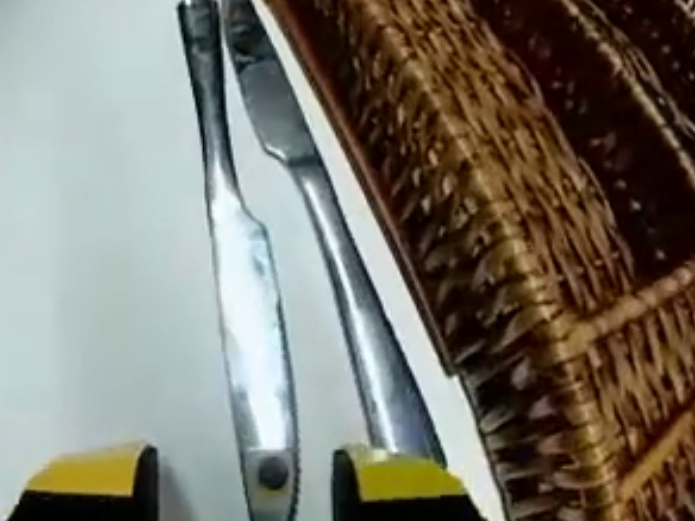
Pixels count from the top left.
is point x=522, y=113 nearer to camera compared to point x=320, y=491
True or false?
False.
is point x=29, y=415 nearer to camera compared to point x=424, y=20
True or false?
True.
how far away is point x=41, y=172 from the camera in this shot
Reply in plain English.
Roughly 16 cm.
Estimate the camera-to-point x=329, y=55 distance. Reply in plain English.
Point x=329, y=55 sits about 18 cm away.
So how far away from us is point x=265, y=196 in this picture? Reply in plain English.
17 cm, roughly.
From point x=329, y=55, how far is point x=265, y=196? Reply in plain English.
About 6 cm, straight-line.
